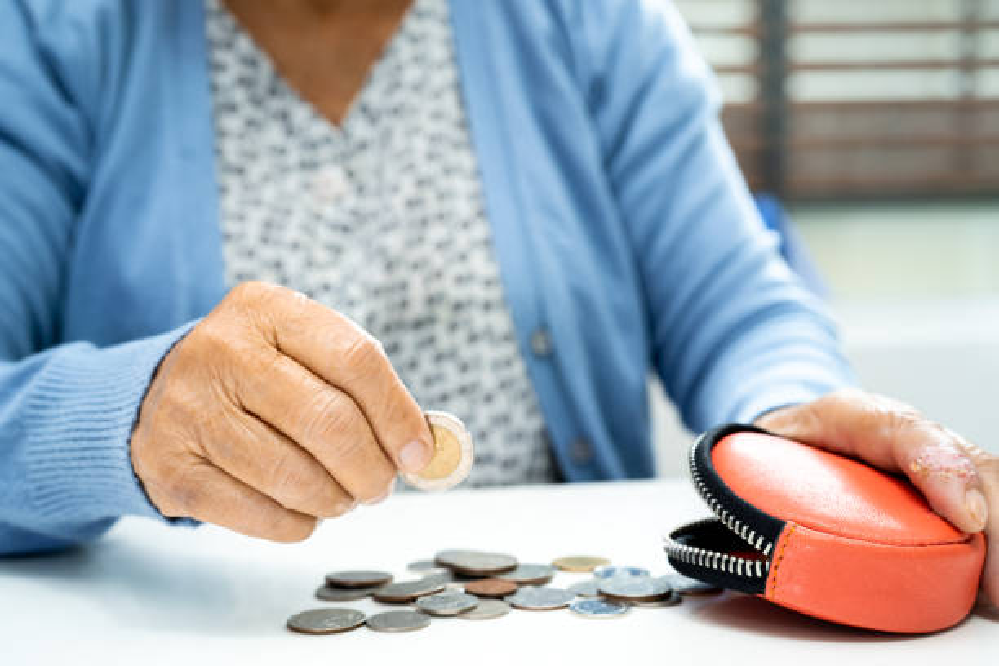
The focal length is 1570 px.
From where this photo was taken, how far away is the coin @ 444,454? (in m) Roughly 0.528 m
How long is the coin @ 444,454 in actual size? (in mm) Roughly 25 mm
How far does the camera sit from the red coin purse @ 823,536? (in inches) Roughly 19.2 in
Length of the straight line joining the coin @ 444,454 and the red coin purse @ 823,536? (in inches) Roughly 5.0 in
